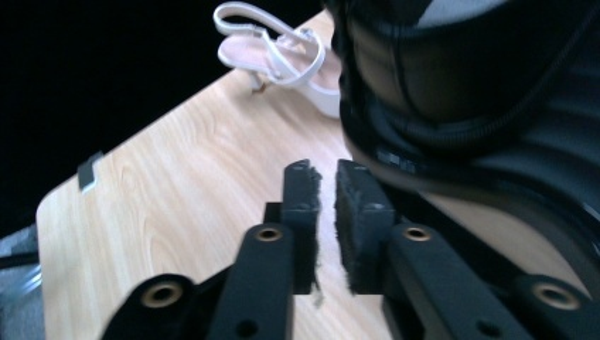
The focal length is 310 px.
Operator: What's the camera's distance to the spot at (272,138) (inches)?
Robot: ~13.8 in.
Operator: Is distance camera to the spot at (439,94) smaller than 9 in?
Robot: Yep.
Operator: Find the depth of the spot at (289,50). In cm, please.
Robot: ~34.8 cm.
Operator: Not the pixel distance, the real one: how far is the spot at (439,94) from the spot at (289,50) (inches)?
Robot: ~10.2 in.
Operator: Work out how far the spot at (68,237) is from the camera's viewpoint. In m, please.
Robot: ~0.349 m.
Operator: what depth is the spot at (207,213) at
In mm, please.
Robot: ~316 mm.
